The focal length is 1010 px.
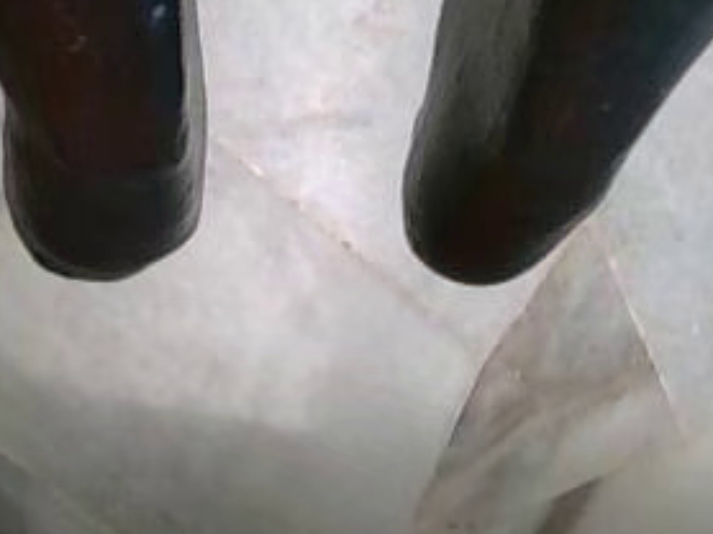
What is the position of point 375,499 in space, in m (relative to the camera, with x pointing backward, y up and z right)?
(-0.647, -0.146, 0.011)

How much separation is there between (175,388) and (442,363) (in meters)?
0.171

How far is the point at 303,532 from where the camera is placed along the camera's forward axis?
634 millimetres

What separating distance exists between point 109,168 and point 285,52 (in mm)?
562

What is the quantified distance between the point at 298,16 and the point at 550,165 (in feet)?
1.853

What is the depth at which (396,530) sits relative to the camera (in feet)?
2.137

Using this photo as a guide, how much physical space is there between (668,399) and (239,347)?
0.293 metres

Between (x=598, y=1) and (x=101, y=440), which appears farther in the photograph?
(x=101, y=440)

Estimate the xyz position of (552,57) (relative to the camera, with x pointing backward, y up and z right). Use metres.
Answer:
(-0.068, 0.014, 0.013)

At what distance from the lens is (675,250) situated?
70.5cm

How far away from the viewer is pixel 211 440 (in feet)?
2.023

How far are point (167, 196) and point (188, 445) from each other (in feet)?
1.793

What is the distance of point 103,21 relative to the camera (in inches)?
2.36

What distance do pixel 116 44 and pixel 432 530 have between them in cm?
62.7

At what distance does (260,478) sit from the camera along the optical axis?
62.6 centimetres

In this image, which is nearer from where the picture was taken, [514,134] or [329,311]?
[514,134]

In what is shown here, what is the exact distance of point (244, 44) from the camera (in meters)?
0.615

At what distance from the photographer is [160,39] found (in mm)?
63

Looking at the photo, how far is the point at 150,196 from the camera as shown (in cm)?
8.3

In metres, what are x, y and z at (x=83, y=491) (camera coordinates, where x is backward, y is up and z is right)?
(-0.594, -0.135, -0.164)
